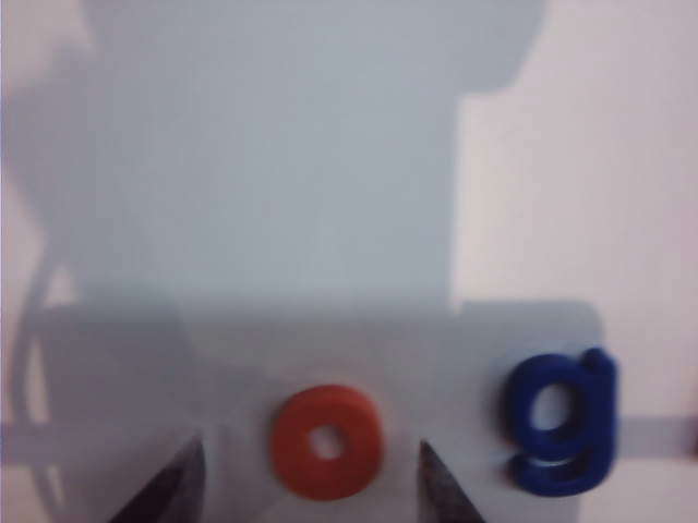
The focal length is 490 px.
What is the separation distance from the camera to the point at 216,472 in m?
0.111

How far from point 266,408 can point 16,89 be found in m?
0.079

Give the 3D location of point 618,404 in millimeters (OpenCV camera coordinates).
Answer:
(59, 32, 111)

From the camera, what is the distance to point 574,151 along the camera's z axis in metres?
0.098

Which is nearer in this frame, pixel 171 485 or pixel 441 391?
pixel 171 485

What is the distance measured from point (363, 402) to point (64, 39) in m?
0.090

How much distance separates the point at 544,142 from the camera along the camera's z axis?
9.8 cm

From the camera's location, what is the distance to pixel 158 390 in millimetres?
106

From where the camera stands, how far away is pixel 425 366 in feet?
0.352

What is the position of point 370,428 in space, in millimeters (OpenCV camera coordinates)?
(3, 36, 105)

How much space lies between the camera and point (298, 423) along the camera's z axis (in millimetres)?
105

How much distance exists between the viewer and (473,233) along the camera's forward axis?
10.1 cm

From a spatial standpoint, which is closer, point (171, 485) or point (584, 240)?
point (171, 485)

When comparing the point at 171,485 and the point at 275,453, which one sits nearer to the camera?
the point at 171,485

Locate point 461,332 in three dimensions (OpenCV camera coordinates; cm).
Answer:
(2.3, 1.6, 10.6)

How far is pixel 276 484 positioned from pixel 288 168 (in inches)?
2.78

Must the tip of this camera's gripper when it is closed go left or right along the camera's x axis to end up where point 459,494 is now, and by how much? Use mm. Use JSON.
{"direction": "right", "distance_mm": 26}

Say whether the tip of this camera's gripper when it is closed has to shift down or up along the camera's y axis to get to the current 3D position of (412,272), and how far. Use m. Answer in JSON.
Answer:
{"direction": "up", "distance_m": 0.034}

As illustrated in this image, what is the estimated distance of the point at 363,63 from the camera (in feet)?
0.305

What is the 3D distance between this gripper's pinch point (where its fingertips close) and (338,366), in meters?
0.019

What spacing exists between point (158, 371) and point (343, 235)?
1.91 inches

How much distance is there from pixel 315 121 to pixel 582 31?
0.173 feet

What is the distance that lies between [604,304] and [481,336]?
0.027 m

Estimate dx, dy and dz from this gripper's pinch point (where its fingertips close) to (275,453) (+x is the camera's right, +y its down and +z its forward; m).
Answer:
(-0.008, 0.004, 0.010)

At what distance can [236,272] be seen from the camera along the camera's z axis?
3.99 inches
